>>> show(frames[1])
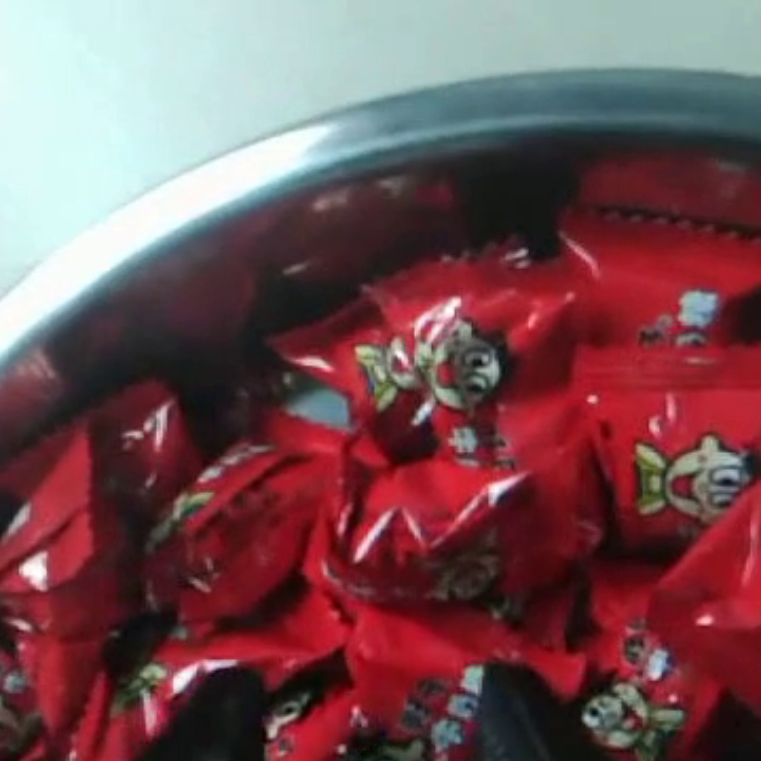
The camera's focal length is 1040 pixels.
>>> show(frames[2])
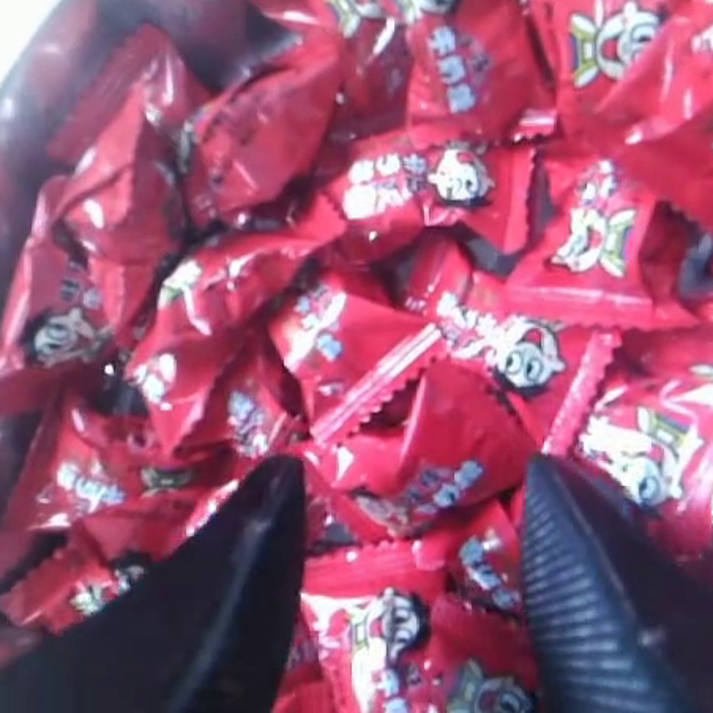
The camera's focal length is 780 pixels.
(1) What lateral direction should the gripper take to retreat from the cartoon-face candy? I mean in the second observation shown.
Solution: Left.
